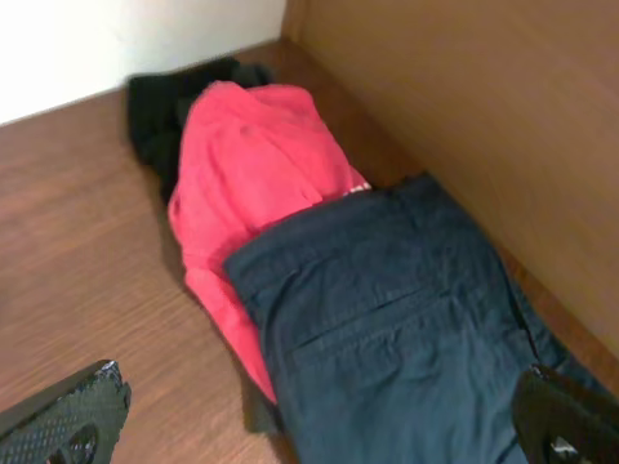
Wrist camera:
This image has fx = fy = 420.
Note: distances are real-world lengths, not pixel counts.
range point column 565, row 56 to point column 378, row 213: 20.3 centimetres
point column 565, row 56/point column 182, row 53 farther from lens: point column 182, row 53
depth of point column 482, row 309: 37.3 centimetres
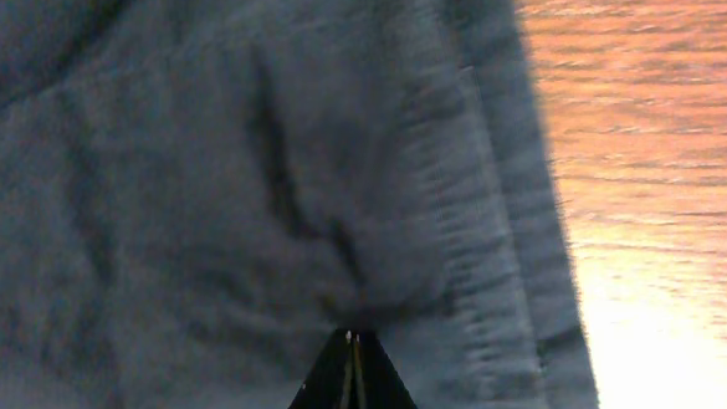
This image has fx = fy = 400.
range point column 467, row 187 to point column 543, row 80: 2.8 centimetres
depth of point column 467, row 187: 9.3 centimetres
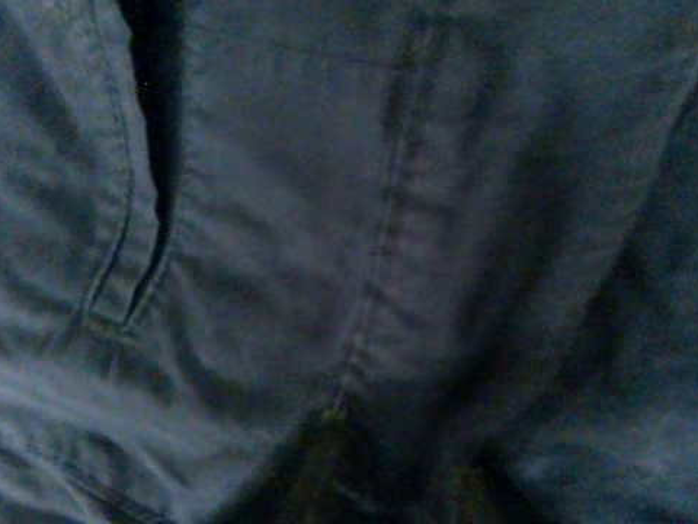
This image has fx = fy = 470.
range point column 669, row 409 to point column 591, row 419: 1.4 centimetres
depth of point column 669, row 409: 8.1 centimetres
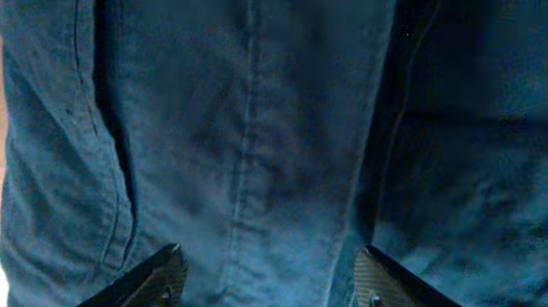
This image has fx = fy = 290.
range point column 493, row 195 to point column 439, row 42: 5.1 centimetres
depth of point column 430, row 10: 8.8 centimetres
